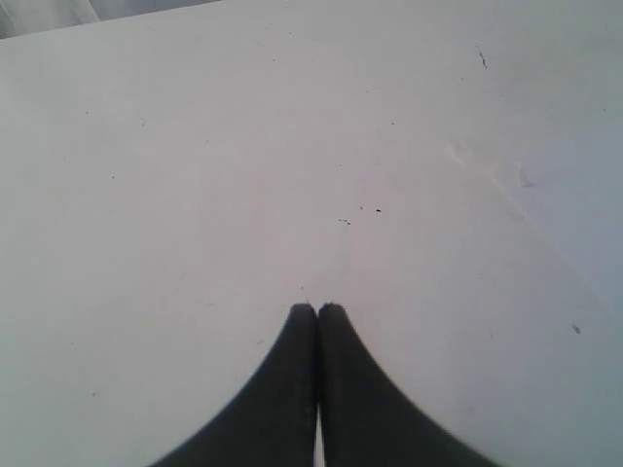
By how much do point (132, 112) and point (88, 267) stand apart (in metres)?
0.21

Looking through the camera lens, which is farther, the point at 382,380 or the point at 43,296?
the point at 43,296

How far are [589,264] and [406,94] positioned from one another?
0.22m

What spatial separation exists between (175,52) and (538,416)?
531 millimetres

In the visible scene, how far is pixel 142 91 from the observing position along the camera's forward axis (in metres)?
0.53

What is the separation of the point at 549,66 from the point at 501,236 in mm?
217

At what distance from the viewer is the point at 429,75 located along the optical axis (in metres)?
0.46

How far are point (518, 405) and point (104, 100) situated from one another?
0.49 meters

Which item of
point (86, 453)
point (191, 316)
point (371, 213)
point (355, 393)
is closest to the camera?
point (355, 393)

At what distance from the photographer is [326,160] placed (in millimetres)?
387

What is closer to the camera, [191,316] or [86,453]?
[86,453]

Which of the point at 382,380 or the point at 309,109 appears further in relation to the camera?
the point at 309,109

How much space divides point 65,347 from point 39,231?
0.414ft

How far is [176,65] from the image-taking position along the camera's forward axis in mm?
556

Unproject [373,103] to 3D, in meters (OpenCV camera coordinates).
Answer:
(0.058, -0.099, 0.436)

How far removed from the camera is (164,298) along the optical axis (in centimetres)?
31.4

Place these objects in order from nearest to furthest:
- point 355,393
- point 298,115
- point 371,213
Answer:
1. point 355,393
2. point 371,213
3. point 298,115

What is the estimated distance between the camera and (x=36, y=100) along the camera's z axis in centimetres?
55.3

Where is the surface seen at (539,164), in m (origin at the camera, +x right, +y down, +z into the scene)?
(0.161, -0.033, 0.338)

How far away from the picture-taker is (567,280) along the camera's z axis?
0.880 ft

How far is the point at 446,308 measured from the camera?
269 mm

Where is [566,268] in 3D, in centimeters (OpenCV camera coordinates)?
(14.5, 3.2, 27.4)

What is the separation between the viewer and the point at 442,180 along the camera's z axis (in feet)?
1.13
